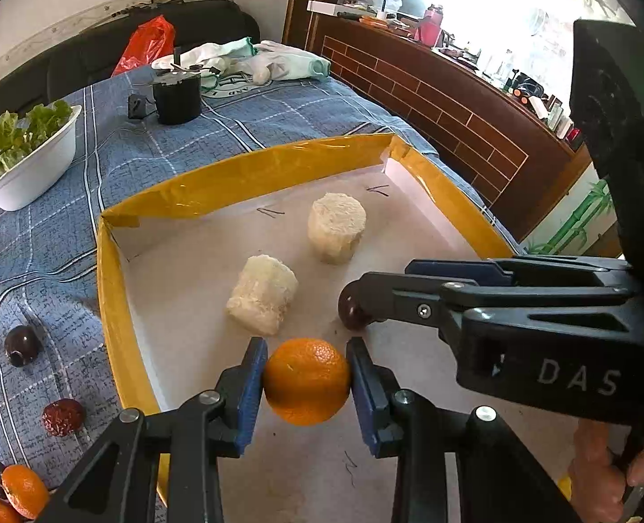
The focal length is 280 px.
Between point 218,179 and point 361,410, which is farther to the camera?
point 218,179

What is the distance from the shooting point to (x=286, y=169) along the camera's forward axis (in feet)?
0.612

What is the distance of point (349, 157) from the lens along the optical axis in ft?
0.686

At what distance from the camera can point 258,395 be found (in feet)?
0.294

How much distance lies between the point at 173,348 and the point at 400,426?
0.393 ft

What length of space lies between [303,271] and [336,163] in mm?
95

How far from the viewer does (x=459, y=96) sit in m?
0.639

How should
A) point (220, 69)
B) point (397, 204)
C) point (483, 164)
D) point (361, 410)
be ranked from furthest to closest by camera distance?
point (483, 164) > point (220, 69) > point (397, 204) > point (361, 410)

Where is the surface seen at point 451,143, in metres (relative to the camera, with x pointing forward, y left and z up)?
(0.745, -0.412, 0.376)

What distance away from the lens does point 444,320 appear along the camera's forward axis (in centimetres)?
8.3

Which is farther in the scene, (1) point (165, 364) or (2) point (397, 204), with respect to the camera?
(2) point (397, 204)

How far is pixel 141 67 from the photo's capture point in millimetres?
325

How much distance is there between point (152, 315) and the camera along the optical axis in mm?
134

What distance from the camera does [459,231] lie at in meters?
0.193

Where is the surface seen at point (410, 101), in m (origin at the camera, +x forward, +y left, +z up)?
(0.771, -0.302, 0.535)

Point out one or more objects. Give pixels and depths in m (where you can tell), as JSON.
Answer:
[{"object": "yellow-rimmed tray", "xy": [237, 178], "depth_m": 0.169}, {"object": "black pot", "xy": [176, 96], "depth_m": 0.225}, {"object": "dark fruit", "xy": [351, 312], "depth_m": 0.144}, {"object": "wrinkled red fruit", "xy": [62, 417]}]

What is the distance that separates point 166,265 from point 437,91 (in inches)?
34.78
